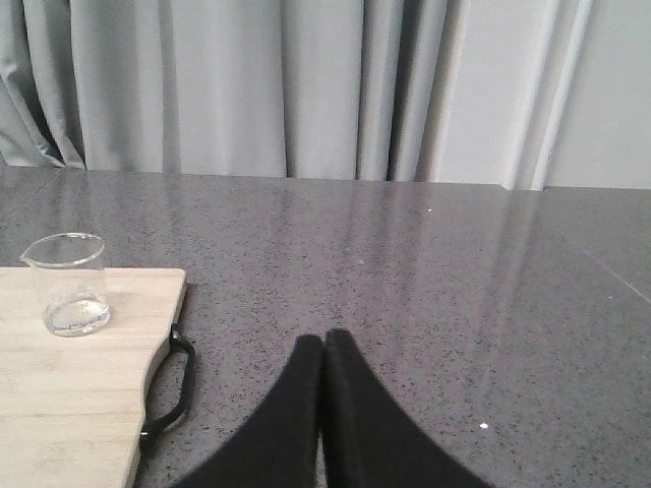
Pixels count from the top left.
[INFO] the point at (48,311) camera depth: 13.5 in
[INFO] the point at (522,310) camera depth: 18.5 in
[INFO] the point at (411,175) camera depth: 31.9 in
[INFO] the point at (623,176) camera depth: 33.1 in
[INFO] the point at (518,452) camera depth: 12.4 in
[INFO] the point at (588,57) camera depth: 29.4 in
